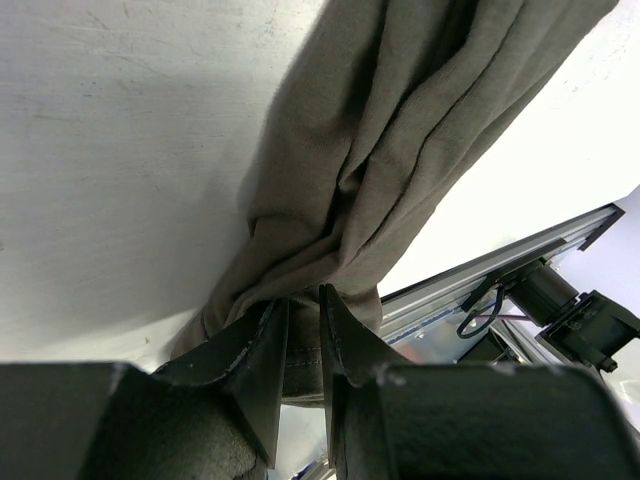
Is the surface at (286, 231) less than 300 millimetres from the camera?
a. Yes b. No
a

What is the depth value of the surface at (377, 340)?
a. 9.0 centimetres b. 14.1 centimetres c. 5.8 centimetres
a

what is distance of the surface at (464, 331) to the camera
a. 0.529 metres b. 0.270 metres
a

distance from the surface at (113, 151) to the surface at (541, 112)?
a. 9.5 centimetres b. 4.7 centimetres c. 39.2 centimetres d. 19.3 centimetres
d

